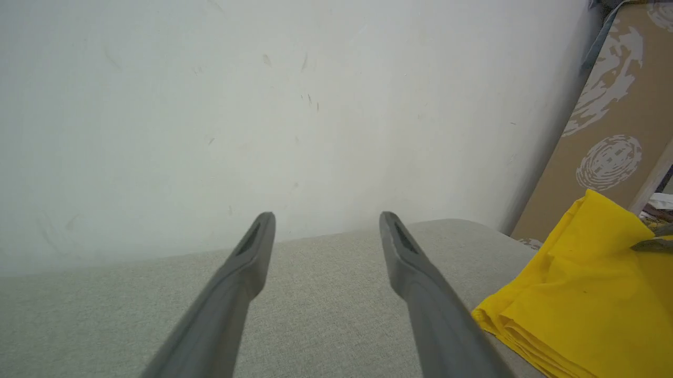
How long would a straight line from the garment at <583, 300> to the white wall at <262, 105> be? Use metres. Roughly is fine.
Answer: Approximately 0.47 m
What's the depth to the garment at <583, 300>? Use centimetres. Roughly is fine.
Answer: Approximately 24 cm
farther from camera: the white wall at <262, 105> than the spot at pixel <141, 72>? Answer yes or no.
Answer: Yes
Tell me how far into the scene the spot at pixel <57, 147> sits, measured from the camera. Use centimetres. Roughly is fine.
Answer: Approximately 33 cm
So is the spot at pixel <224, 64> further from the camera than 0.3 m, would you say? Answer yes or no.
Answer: Yes
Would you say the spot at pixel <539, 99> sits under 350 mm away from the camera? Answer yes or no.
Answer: No
